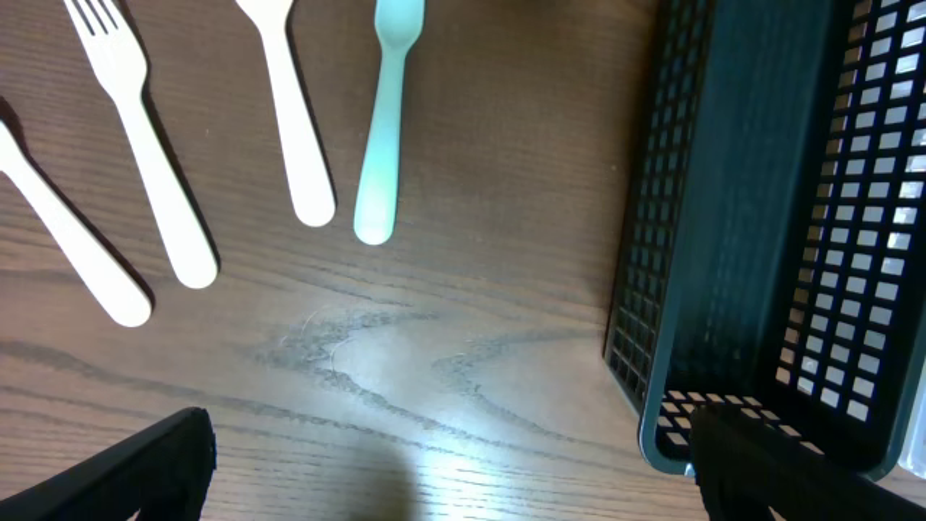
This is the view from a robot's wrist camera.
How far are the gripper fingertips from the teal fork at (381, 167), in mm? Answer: About 192 millimeters straight-line.
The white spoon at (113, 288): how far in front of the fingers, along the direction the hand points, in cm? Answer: Roughly 15 centimeters ahead of the tips.
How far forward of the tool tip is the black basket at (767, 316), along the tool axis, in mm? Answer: Roughly 177 millimeters ahead of the tips.
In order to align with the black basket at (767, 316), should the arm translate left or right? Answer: That's right.
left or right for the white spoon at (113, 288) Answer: left
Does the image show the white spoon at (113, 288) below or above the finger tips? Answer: In the image, the white spoon at (113, 288) is above the finger tips.
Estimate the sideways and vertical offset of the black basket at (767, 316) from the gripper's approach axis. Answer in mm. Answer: Move 189 millimeters right and 87 millimeters down.
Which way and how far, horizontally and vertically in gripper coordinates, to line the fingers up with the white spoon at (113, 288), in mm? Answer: Move the gripper 196 millimeters left and 55 millimeters down.
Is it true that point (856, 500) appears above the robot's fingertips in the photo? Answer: No.
